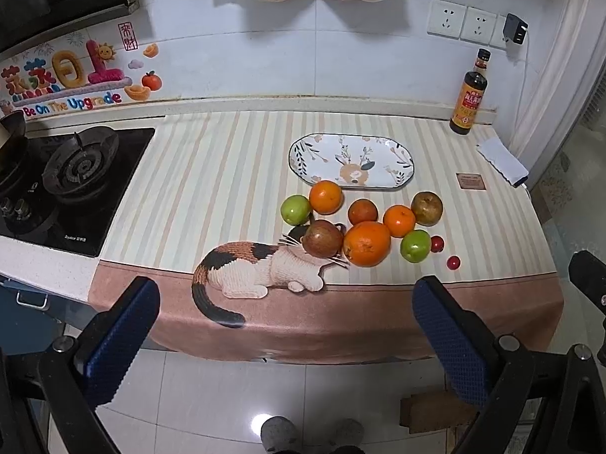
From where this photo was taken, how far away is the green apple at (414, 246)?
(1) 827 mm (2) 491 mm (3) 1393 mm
(2) 491 mm
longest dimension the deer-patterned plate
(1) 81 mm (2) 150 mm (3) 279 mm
(3) 279 mm
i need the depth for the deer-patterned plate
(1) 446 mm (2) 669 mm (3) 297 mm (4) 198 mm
(2) 669 mm
